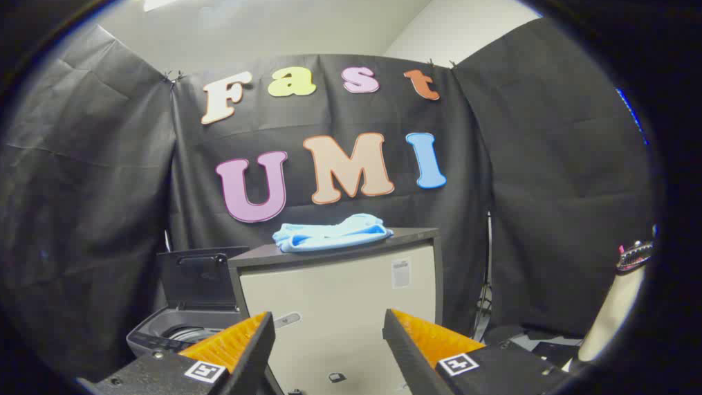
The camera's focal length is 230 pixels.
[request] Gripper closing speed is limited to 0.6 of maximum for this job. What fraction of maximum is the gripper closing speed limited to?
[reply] 0.6 of maximum
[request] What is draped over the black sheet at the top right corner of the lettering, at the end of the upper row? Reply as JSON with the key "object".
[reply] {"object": "orange letter t"}
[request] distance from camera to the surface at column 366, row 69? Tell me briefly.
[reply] 39.3 inches, roughly.
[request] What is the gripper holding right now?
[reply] Nothing, it's empty
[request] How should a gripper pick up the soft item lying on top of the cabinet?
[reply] Pinch a raised fold gently and lift it slowly so it doesn't snag or drag.
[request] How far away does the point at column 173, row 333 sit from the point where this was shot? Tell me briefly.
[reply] Roughly 15.2 inches from the viewpoint.
